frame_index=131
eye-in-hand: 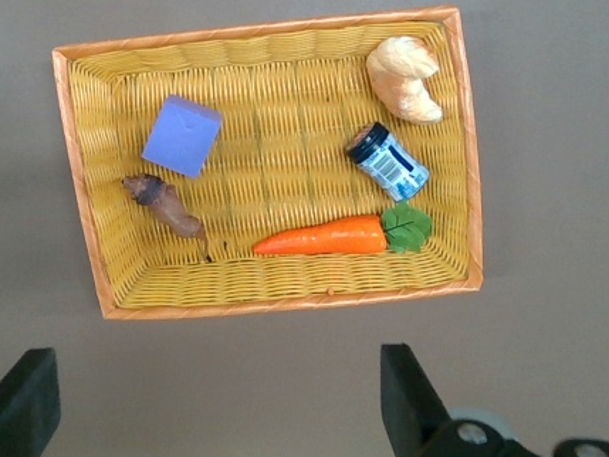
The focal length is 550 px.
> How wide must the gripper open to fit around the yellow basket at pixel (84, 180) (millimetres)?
281
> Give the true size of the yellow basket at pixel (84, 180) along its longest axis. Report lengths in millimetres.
394
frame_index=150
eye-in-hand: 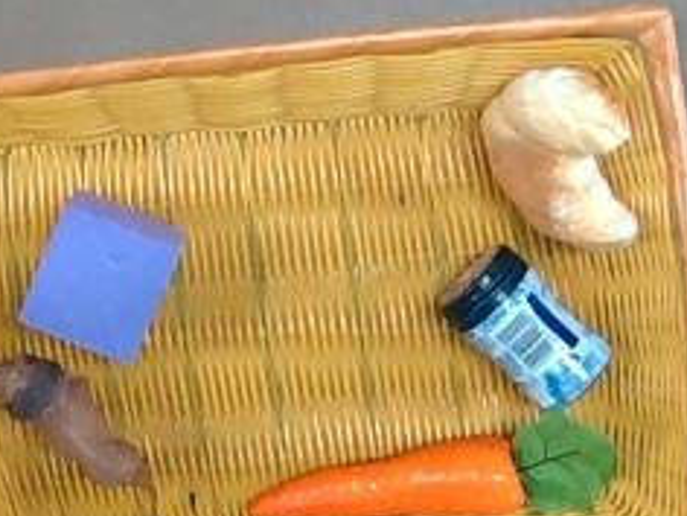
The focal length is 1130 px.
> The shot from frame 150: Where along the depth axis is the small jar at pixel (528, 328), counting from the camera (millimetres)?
547
